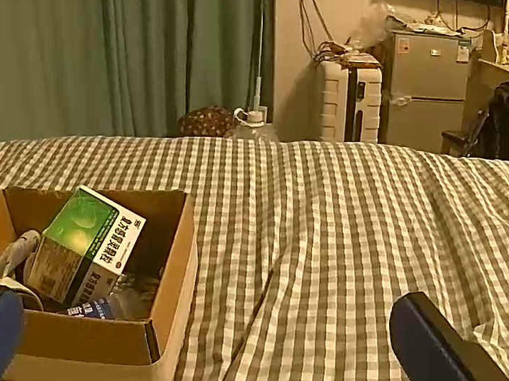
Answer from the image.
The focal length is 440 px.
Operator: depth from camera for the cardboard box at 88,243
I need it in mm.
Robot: Around 380mm.
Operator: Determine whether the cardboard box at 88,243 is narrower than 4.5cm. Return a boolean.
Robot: false
